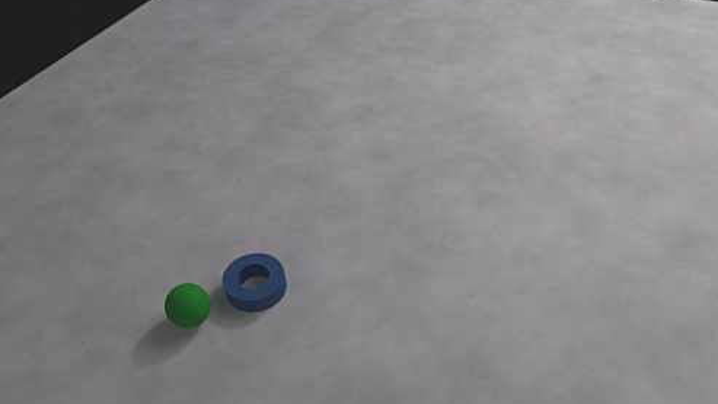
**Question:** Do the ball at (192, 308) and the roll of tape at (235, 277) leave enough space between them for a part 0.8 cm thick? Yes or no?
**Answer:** Yes

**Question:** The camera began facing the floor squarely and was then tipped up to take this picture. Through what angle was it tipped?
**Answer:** ~48 deg

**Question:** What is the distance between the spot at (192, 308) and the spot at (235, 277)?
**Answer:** ~5.9 cm

